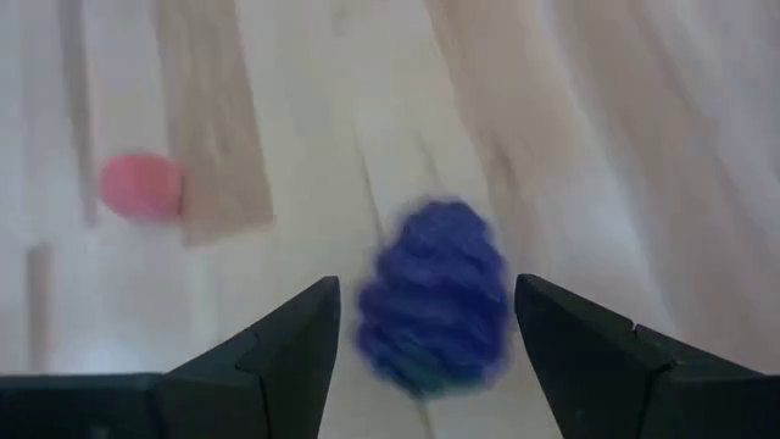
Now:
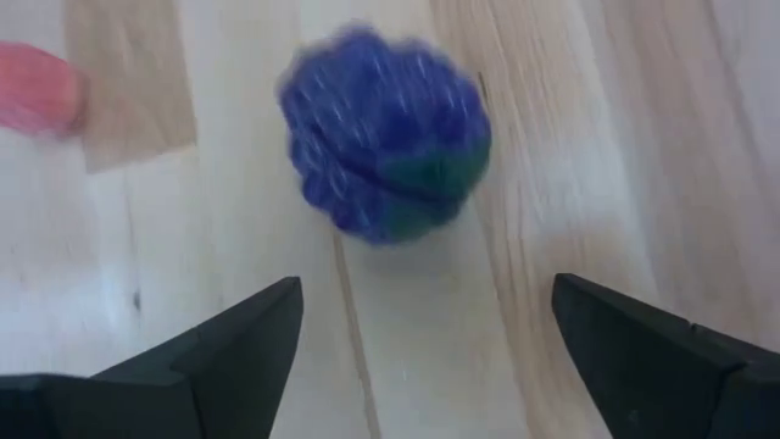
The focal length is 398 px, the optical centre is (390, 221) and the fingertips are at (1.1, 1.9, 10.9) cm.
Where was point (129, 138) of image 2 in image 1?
[219, 217]
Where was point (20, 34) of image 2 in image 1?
[134, 140]
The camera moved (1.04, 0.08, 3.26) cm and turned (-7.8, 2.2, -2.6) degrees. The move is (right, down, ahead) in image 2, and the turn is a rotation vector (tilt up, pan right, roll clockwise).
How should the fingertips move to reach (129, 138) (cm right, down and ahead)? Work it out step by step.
Match in image 1: (219, 217)
Lens distortion: small
Without the rotation = (219, 217) rotated by (7.8, -2.2, 2.6) degrees = (200, 153)
Parallax in x = 200 - 129 = 71 px
Pixels from centre = 200 - 390 = -190 px
Depth = (focal length * move right - pixels from centre * move ahead) / parallax = (398 * 1.04 - (-190) * 3.26) / 71 = (413.92 - (-619.4)) / 71 = 1033.32 / 71 = 14.6 cm
Right of the camera = (x - centre x) * depth / focal length = (129 - 390) * 14.6 / 398 = -9.6 cm
Down from the camera = (y - centre y) * depth / focal length = (138 - 221) * 14.6 / 398 = -3.0 cm
From the fingertips = (right, down, depth) - fingertips = (-9.6, -3.0, 14.6) - (1.1, 1.9, 10.9) = (-10.7, -4.9, 3.7) cm
Between the fingers? no
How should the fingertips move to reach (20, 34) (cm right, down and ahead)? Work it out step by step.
Match in image 1: (134, 140)
Lens distortion: small
Without the rotation = (134, 140) rotated by (7.8, -2.2, 2.6) degrees = (106, 66)
Parallax in x = 106 - 20 = 86 px
Pixels from centre = 106 - 390 = -284 px
Depth = (focal length * move right - pixels from centre * move ahead) / parallax = (398 * 1.04 - (-284) * 3.26) / 86 = (413.92 - (-925.84)) / 86 = 1339.76 / 86 = 15.6 cm
Right of the camera ~ -14.7 cm
Down from the camera ~ -7.4 cm
From the fingertips = (right, down, depth) - fingertips = (-14.7, -7.4, 15.6) - (1.1, 1.9, 10.9) = (-15.8, -9.3, 4.7) cm
Between the fingers? no
